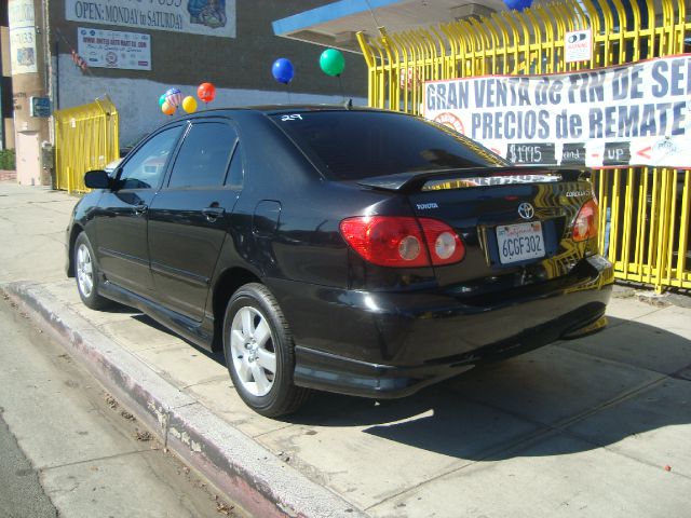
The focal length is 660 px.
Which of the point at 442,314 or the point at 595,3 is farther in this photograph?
the point at 595,3

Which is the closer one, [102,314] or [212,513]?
[212,513]

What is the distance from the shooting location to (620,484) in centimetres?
290

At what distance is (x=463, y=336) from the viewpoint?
3.00 m

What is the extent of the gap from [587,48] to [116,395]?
16.8 feet

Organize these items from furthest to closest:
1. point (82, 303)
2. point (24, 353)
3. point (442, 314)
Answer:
point (82, 303) > point (24, 353) > point (442, 314)

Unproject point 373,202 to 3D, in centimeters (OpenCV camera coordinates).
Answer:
(13, -26, 299)

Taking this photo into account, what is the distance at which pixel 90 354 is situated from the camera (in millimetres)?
4863

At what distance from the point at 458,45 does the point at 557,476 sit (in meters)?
5.52

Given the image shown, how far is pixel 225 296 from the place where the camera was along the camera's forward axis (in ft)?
12.9

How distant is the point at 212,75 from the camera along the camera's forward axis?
2870 centimetres

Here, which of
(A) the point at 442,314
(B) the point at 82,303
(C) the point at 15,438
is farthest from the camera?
(B) the point at 82,303

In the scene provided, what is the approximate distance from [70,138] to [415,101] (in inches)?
546

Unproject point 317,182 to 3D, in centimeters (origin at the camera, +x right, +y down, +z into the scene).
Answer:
(-14, -38, 330)

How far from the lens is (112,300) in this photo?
5527mm

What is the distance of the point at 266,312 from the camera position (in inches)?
135

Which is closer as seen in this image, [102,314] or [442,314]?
[442,314]

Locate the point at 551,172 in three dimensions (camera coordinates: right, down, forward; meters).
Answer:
(1.12, -0.47, 3.59)

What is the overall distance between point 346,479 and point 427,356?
2.22ft

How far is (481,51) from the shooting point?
703cm

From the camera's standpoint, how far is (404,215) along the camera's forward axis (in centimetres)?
295

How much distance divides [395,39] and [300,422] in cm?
593

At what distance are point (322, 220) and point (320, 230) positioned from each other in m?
0.05
